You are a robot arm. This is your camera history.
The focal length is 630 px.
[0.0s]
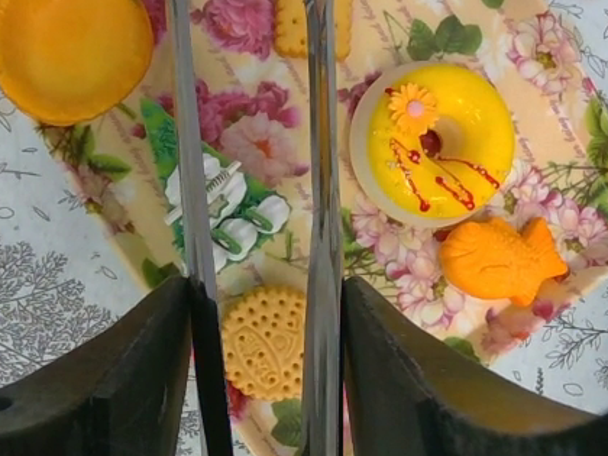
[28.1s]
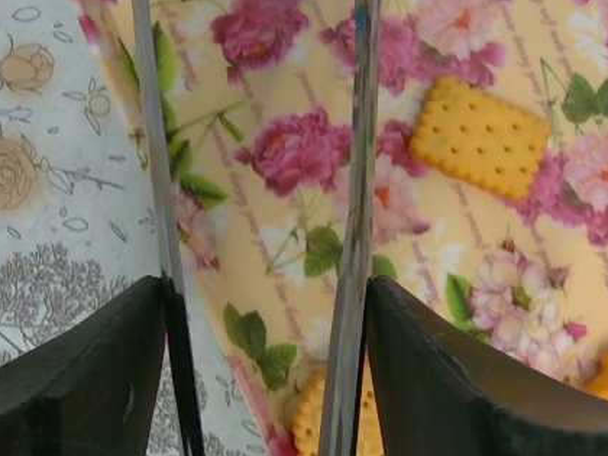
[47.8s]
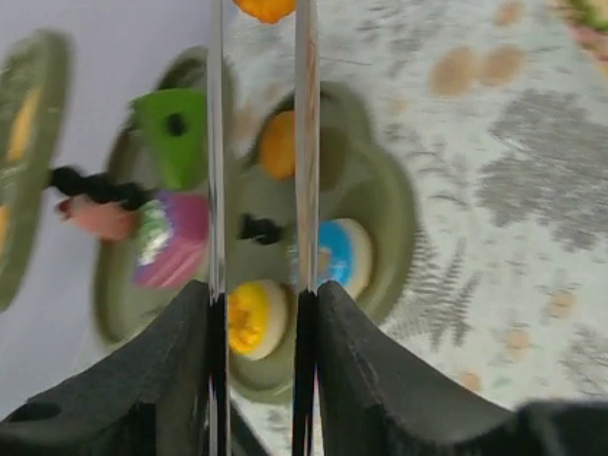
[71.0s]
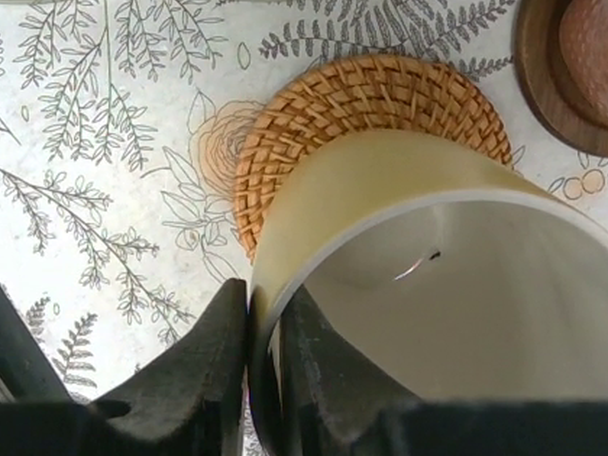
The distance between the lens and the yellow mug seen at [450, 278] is 19.5 centimeters.
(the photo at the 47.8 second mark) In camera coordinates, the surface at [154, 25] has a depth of 75.9 centimeters.
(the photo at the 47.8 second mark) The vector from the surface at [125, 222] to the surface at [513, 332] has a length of 29.6 centimeters.
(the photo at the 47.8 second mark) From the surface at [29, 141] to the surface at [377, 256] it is 25.0 centimeters.
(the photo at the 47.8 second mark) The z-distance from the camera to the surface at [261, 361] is 53.7 centimeters.
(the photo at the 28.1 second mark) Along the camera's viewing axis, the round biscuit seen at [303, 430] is 21.6 centimeters out.
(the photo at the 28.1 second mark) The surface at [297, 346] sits 22.7 centimeters from the camera.
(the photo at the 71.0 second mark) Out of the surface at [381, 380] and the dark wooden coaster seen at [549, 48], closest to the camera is the surface at [381, 380].
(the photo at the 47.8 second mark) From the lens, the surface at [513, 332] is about 37.8 centimeters away.
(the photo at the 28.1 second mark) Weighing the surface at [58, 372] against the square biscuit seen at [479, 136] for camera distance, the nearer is the surface at [58, 372].
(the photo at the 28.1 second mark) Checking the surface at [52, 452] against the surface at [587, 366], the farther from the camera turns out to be the surface at [587, 366].
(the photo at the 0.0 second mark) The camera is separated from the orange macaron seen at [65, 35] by 22.6 centimeters.
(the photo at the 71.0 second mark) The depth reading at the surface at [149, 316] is 25.4 centimeters.
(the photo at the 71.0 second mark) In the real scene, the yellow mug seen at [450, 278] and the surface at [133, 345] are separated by 13.6 centimeters, point to point.
